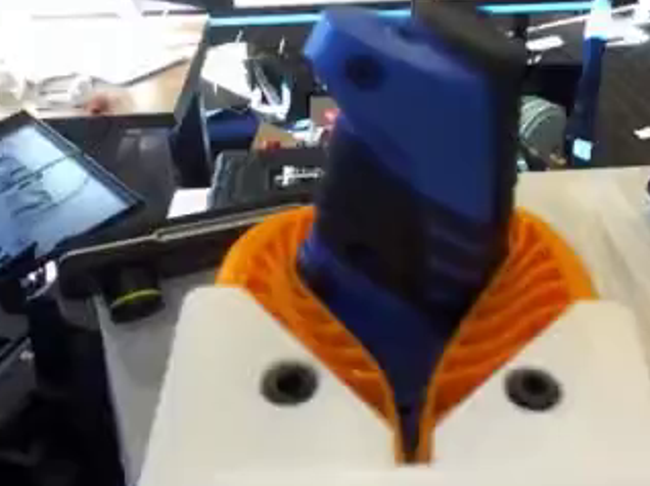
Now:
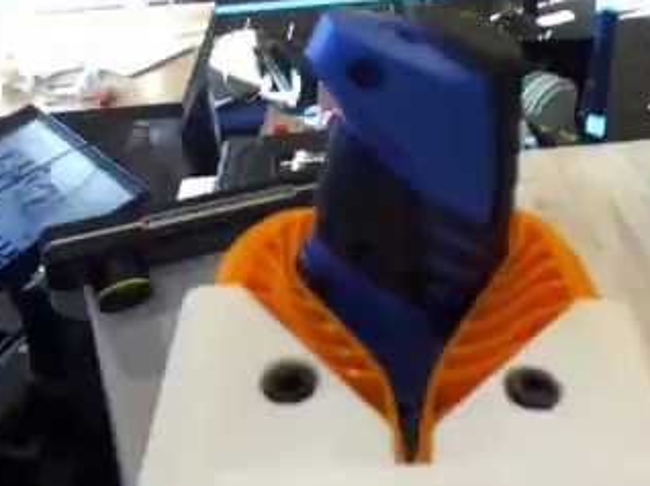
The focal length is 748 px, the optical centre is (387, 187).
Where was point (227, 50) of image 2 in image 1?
[219, 61]
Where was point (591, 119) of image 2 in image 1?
[578, 144]
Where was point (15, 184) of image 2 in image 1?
[7, 190]
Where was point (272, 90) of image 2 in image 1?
[262, 103]
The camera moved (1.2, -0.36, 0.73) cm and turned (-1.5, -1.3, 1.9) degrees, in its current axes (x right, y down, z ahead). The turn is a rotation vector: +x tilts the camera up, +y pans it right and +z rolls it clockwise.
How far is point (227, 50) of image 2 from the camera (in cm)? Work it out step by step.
Same point in image 1: (219, 61)
Lens distortion: small
Corrected for the turn = (219, 61) rotated by (1.5, 1.3, -1.9) degrees = (232, 47)
Disparity in x = 232 - 227 = 5 px, too small to triangulate
Estimated depth ~ 285.3 cm
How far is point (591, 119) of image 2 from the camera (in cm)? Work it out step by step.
Same point in image 1: (578, 144)
Lens distortion: small
Corrected for the turn = (578, 144) rotated by (1.5, 1.3, -1.9) degrees = (595, 117)
Disparity in x = 595 - 591 = 4 px, too small to triangulate
Estimated depth ~ 258.1 cm
